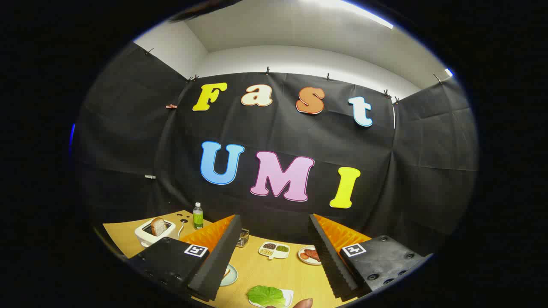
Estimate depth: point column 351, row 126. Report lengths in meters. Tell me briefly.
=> Along the camera's viewing axis, point column 351, row 126 is 0.814 m out.
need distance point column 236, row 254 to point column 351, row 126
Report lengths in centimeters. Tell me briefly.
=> From point column 236, row 254 to point column 351, row 126 it is 109.1 cm.
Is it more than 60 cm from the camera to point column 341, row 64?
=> Yes
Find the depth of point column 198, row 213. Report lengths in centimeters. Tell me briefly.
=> In this image, the depth of point column 198, row 213 is roughly 66.6 cm.
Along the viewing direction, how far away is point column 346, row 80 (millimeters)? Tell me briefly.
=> Looking through the camera, point column 346, row 80 is about 905 mm away.
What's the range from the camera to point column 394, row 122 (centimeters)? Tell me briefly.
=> The camera is separated from point column 394, row 122 by 77.4 cm.
